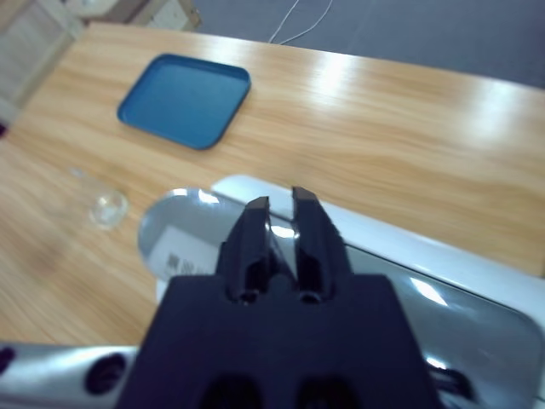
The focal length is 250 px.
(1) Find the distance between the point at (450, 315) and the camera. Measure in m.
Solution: 0.090
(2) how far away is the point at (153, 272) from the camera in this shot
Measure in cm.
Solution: 11.9
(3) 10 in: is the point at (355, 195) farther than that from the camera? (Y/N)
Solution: Y
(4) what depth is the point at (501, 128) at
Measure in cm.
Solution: 32.8
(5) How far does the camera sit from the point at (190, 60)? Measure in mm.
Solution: 488
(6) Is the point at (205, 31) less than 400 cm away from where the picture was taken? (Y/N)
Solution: Y
